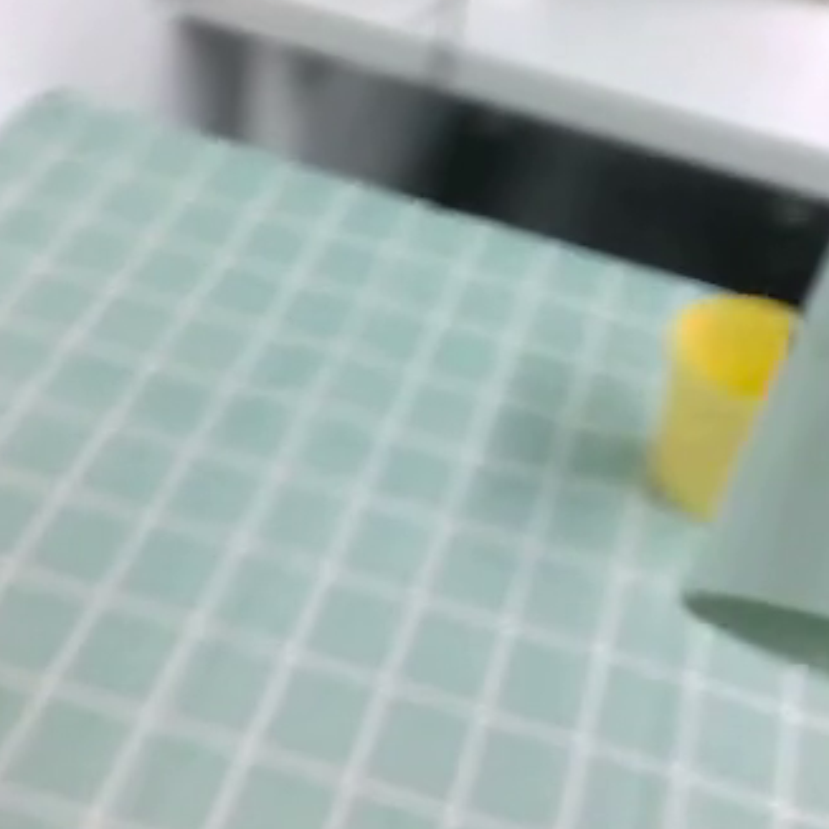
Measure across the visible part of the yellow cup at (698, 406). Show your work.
Physical span ≈ 9.9 cm
Edges: (661, 493), (747, 295)
Span in the image = √((747 − 661)² + (493 − 295)²) = 216 px
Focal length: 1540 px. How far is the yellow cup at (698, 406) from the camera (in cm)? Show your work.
Distance from the camera = focal length × physical span ÷ span in the image = 1540 × 9.9 ÷ 216 = 70.6 cm
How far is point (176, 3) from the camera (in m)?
1.046
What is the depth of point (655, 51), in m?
1.070
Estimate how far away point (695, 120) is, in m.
1.011
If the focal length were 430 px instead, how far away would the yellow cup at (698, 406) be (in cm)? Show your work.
Distance from the camera = focal length × physical span ÷ span in the image = 430 × 9.9 ÷ 216 = 19.7 cm
